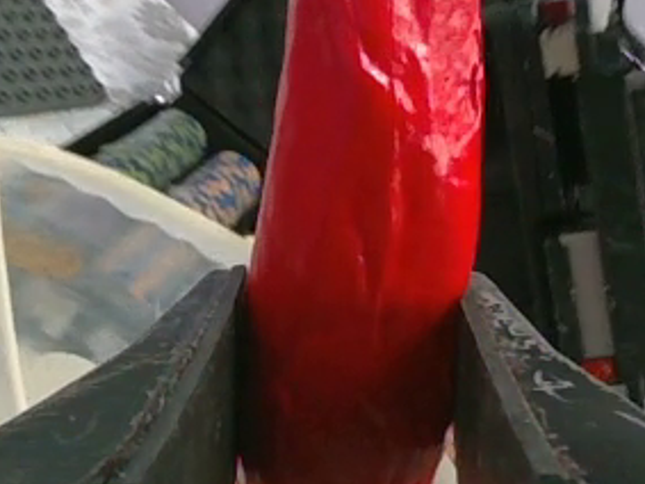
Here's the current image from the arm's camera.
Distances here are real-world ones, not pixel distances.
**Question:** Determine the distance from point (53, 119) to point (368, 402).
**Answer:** 52.8 centimeters

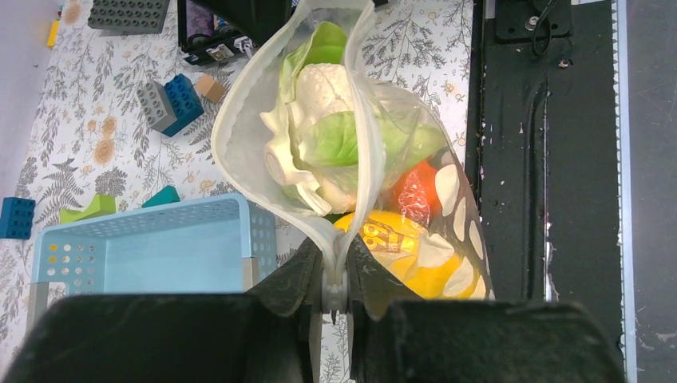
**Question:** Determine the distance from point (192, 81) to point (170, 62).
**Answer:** 5.8 centimeters

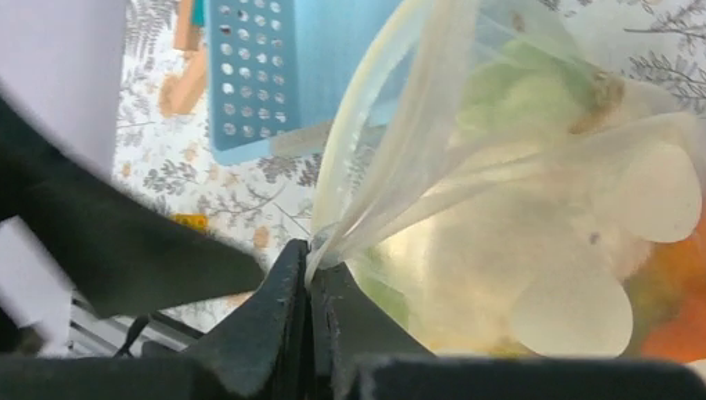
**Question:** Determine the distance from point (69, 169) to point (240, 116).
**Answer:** 24.2 centimeters

